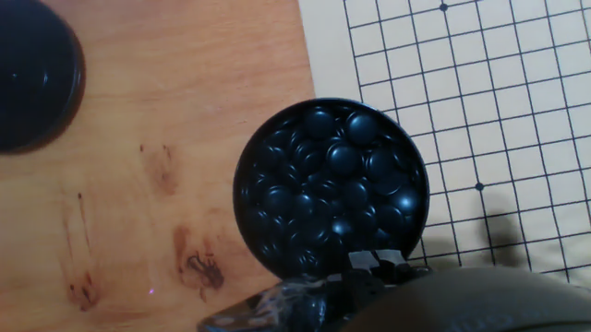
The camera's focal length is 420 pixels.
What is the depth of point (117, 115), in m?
0.34
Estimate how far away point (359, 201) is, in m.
0.29
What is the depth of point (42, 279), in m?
0.35
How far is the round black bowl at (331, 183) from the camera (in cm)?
27.5
